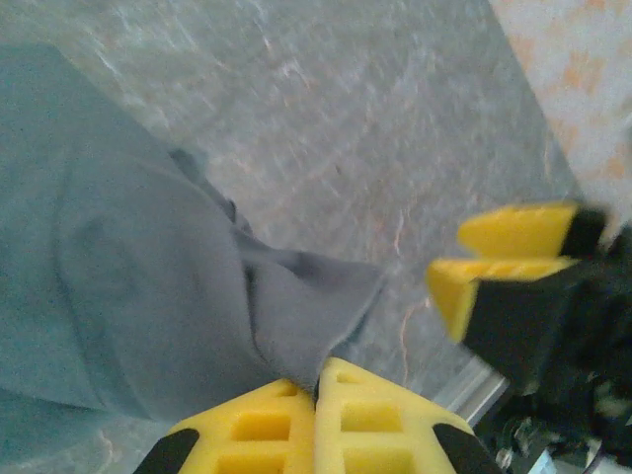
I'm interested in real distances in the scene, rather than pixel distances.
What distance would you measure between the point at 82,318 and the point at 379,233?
0.818ft

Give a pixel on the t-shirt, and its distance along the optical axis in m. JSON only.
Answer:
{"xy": [148, 276], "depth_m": 0.205}

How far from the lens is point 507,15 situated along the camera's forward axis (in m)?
0.563

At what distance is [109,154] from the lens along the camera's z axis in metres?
0.234

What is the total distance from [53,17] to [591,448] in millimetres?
562

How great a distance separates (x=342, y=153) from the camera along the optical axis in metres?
0.362

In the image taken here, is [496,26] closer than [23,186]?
No

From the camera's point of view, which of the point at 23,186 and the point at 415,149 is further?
the point at 415,149

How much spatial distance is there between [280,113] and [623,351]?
287mm

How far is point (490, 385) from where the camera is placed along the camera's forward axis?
1.271ft

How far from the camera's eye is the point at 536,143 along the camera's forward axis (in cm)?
50.6

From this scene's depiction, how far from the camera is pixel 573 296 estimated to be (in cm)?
14.7

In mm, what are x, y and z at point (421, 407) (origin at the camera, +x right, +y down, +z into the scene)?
(20, 30, 69)

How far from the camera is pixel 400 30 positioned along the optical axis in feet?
1.413

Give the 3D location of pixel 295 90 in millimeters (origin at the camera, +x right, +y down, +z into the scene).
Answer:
(-14, -134, 353)

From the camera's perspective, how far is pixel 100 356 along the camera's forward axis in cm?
19.9

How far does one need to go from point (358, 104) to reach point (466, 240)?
19.8 centimetres
